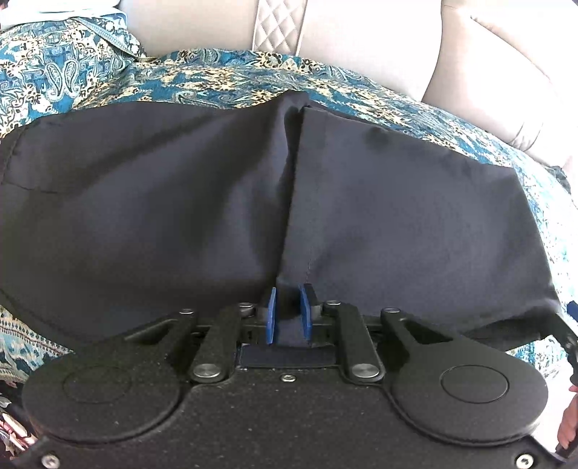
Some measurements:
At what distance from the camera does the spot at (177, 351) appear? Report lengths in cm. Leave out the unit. 7
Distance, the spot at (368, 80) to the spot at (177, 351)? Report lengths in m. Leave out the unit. 0.51
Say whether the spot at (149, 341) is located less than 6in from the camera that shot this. Yes.
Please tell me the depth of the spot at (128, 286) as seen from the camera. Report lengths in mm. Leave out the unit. 151
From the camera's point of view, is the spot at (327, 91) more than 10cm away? Yes.
